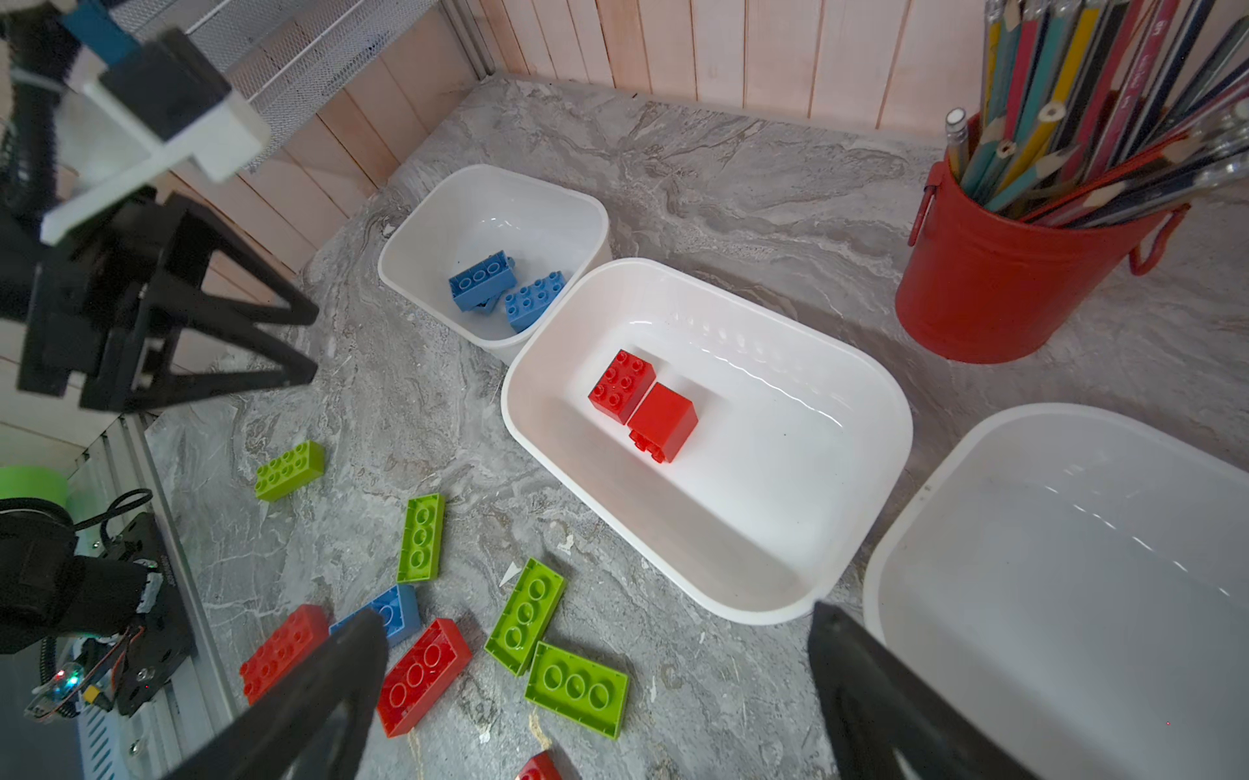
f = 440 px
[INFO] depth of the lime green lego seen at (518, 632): 31 cm
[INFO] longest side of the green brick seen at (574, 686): 6 cm
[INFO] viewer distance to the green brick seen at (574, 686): 28 cm
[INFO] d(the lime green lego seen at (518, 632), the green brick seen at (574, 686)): 5 cm
